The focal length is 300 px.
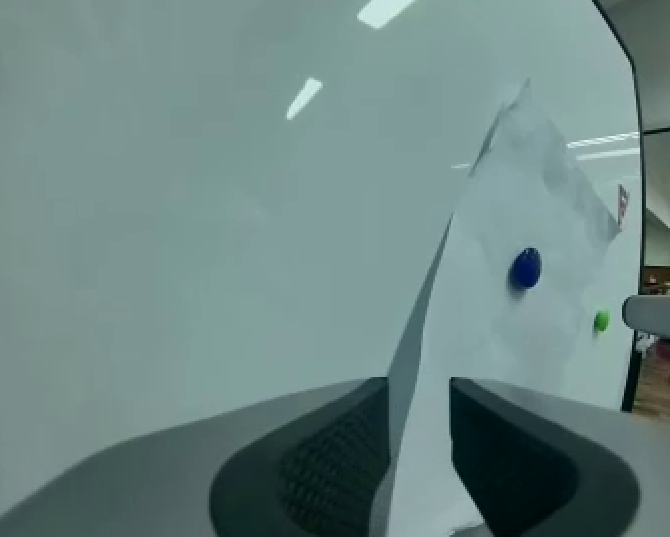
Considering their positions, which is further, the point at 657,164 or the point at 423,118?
the point at 657,164

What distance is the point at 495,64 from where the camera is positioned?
0.497 ft

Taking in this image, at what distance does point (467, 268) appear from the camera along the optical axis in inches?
6.17

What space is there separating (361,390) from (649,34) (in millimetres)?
3214

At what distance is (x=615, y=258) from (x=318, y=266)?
1.271ft

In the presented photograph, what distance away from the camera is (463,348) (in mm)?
161

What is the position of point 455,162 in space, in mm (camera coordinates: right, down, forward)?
(63, -57, 146)

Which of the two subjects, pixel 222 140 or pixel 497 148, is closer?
pixel 222 140

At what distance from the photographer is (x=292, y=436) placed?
0.250 feet

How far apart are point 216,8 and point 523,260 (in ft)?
0.70

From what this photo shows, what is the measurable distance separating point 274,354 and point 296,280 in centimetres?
2.9

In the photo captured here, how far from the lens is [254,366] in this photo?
116mm

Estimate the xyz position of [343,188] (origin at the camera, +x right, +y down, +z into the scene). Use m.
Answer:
(0.003, -0.033, 0.123)

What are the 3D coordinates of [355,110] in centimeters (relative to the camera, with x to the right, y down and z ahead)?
(0.6, -6.8, 12.1)

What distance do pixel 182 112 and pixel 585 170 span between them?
12.69 inches

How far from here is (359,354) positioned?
0.13 m

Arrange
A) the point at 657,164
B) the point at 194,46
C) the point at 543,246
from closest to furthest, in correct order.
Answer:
the point at 194,46, the point at 543,246, the point at 657,164

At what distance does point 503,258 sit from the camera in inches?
6.66

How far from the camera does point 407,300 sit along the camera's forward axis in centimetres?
14.1

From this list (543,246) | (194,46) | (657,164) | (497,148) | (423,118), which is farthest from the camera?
(657,164)

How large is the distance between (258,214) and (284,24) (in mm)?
78

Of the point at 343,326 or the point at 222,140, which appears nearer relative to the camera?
the point at 222,140

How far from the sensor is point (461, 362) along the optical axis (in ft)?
0.53
